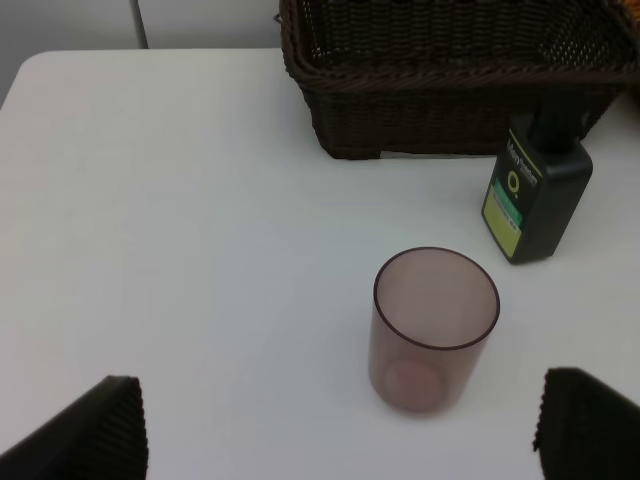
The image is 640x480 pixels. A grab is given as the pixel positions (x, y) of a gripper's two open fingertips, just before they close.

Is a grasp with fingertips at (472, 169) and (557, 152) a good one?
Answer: No

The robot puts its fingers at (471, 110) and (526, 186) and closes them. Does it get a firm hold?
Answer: No

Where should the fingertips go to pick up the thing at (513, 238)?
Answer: [[507, 106], [605, 160]]

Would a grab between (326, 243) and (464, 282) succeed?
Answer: No

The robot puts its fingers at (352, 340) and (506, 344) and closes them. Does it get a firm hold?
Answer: Yes

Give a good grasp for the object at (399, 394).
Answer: [[353, 300], [507, 347]]

